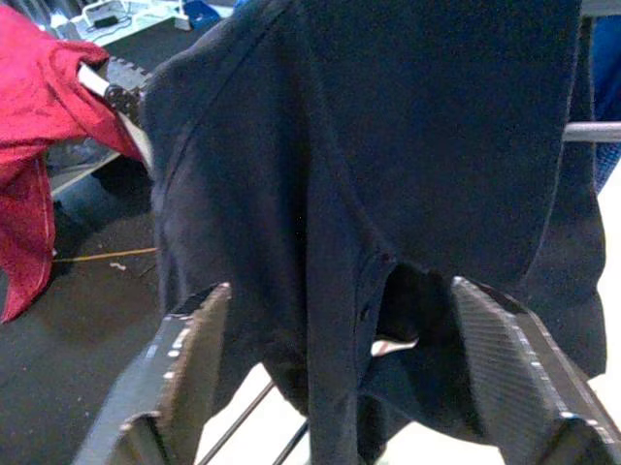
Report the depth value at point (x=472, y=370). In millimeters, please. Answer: 95 mm
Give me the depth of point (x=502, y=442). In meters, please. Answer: 0.079 m
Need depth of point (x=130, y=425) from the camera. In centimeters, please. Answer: 6.3 cm
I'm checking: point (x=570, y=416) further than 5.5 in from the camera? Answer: No
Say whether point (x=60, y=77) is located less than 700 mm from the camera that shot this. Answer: No
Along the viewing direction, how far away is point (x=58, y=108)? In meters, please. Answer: 0.984 m
